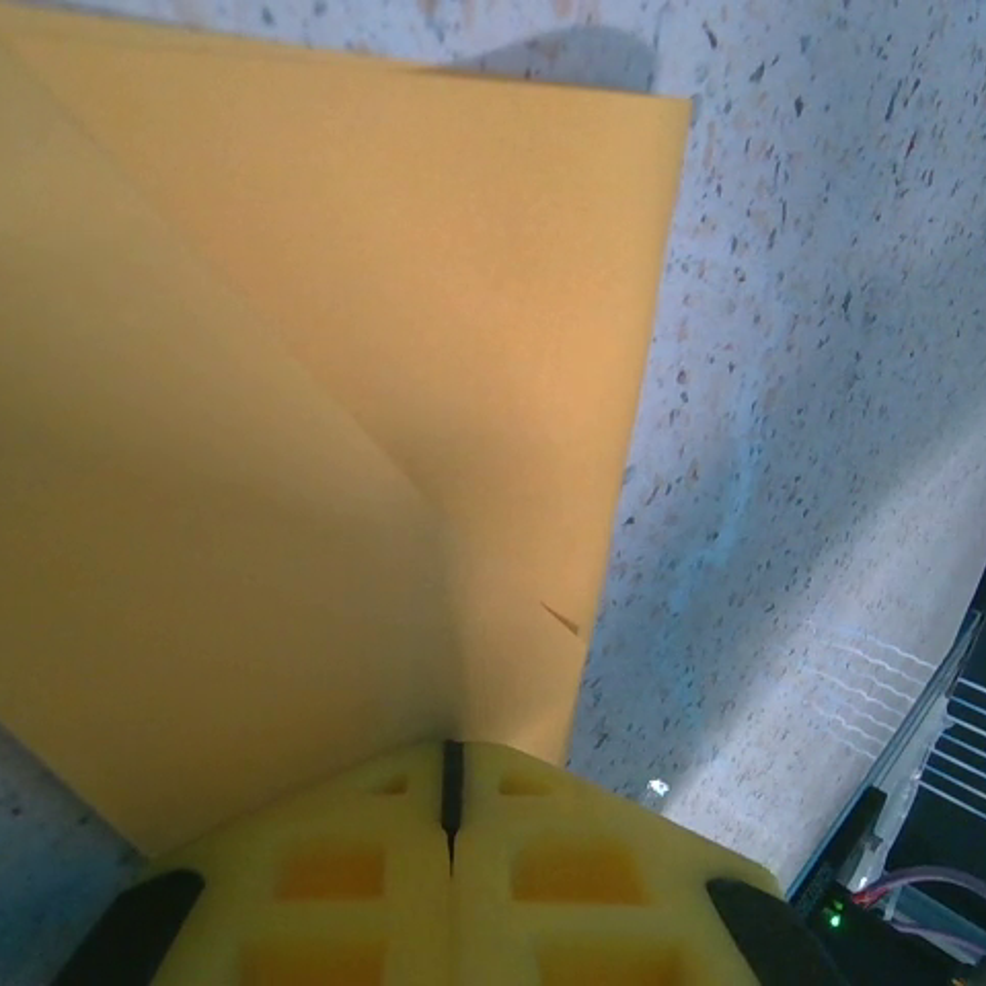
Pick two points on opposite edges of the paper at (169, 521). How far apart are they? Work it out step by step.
Real size ≈ 5.8 cm
Endpoints: (124, 832), (239, 39)
Size in the image = √((239 − 124)² + (832 − 39)²) = 801 px
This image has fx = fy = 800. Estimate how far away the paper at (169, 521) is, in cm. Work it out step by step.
Distance = focal length × real size ÷ size in the image = 800 × 5.8 ÷ 801 = 5.8 cm
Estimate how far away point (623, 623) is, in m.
0.120
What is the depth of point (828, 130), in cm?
11.1
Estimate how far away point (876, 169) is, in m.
0.130
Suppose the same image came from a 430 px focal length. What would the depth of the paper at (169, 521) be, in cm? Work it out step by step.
Distance = focal length × real size ÷ size in the image = 430 × 5.8 ÷ 801 = 3.1 cm
